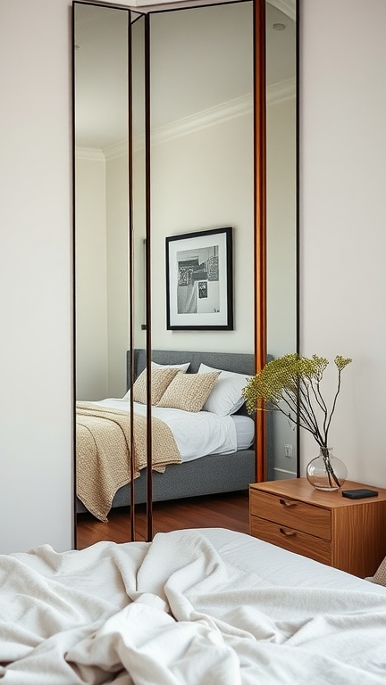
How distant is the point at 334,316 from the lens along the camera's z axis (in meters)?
3.51

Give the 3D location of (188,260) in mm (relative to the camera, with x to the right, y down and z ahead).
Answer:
(-20, -399, 3868)

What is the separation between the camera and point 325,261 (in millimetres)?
3566

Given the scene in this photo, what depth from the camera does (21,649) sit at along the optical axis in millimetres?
1605

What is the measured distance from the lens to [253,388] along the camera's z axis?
3.33m

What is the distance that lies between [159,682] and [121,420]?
261 centimetres

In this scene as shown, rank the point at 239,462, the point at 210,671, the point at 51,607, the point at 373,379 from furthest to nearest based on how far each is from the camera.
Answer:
the point at 239,462, the point at 373,379, the point at 51,607, the point at 210,671

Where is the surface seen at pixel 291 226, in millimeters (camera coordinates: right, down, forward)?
(465, -549, 3743)

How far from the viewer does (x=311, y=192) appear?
12.0ft

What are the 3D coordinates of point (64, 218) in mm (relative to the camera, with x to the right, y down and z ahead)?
(-638, -615, 3923)

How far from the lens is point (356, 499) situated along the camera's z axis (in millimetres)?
3014

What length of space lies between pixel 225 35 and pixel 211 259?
110 cm

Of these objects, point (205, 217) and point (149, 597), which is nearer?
point (149, 597)

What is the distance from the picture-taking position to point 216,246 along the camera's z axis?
12.6 feet

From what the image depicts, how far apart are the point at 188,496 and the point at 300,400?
0.78m

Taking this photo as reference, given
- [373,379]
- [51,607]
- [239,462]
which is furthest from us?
[239,462]

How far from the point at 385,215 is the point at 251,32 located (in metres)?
1.27

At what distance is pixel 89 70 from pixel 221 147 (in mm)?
777

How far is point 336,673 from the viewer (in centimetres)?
150

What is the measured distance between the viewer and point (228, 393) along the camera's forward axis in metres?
3.81

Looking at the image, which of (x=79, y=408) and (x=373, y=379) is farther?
(x=79, y=408)

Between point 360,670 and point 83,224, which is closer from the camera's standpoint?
point 360,670

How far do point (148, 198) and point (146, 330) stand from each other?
659mm
